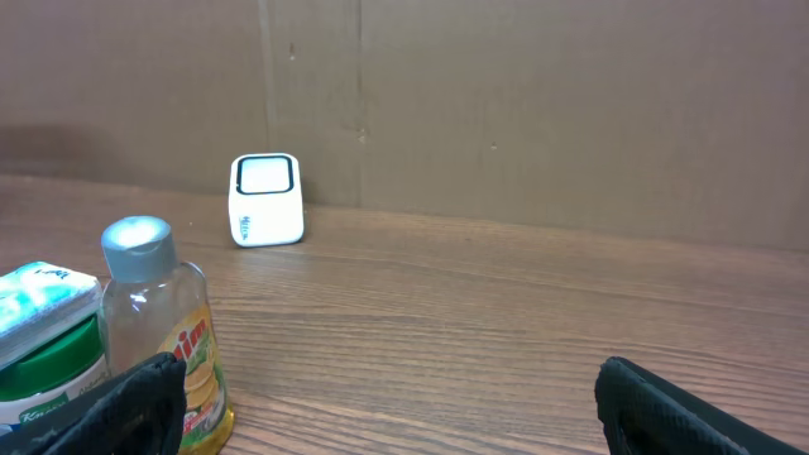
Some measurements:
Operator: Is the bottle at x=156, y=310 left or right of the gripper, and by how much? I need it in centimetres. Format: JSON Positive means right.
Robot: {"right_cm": -12.9}
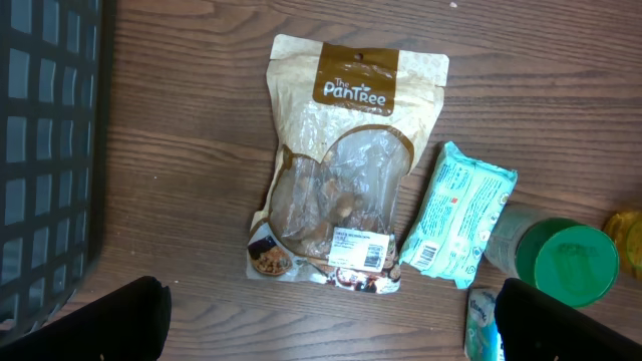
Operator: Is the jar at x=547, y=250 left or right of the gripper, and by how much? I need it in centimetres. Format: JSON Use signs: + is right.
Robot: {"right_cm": 16.9}
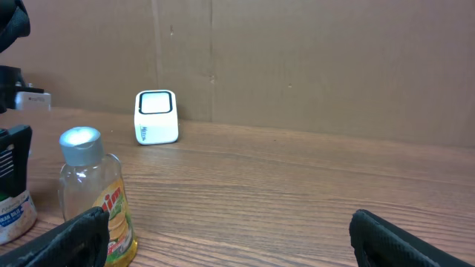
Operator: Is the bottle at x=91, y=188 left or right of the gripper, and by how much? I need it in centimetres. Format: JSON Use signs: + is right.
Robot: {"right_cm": -13.0}
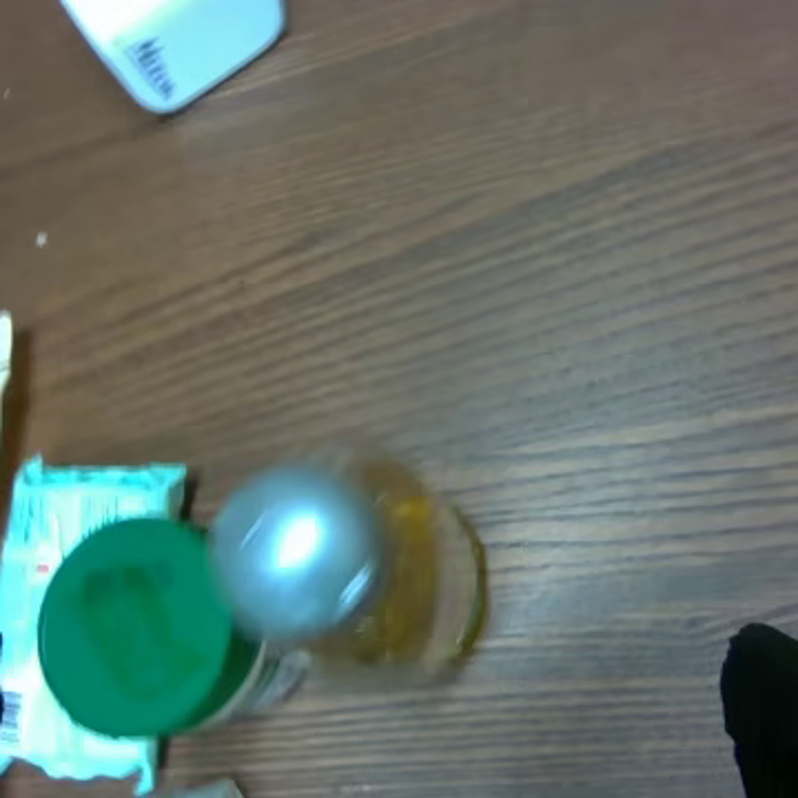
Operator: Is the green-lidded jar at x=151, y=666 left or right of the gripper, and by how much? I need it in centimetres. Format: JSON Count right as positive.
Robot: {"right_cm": -6.7}
